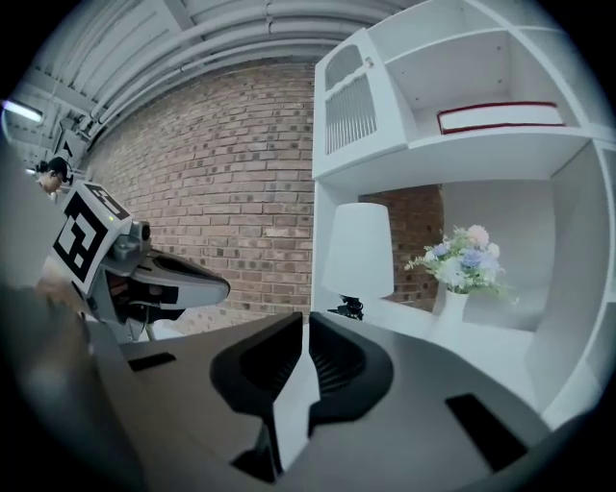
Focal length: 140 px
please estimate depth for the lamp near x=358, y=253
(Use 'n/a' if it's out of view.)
24.9 centimeters.
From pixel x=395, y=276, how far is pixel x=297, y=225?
59.6 centimeters.
